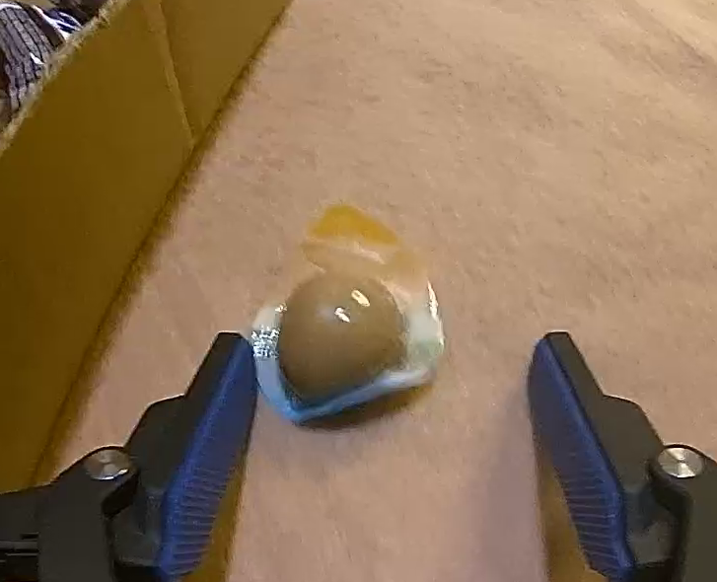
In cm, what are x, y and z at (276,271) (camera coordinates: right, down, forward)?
(-1.9, -0.4, 13.8)

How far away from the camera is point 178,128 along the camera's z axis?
0.136 metres

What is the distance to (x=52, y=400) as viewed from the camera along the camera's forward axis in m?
0.114

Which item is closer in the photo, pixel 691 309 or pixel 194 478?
pixel 194 478

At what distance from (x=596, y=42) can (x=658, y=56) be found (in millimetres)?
21

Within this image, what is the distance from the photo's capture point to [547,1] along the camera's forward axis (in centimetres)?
17.7

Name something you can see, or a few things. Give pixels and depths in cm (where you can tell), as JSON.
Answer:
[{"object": "pink cloth", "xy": [701, 176], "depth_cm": 14.3}, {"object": "clear wrapper", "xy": [341, 346]}, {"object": "cardboard box", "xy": [60, 224], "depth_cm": 10.1}]

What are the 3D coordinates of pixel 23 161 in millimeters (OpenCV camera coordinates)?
(-54, -19, 85)

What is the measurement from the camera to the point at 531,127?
0.153m

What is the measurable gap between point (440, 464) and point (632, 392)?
4.4 centimetres

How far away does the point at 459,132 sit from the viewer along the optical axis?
154mm

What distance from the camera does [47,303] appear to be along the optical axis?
0.341ft

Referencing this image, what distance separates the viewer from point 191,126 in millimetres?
143

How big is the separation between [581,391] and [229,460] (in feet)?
0.202

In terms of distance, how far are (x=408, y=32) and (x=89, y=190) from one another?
0.368 feet

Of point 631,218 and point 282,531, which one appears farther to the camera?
point 631,218

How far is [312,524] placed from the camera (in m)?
0.112

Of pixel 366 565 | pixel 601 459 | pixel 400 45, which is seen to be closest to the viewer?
pixel 601 459
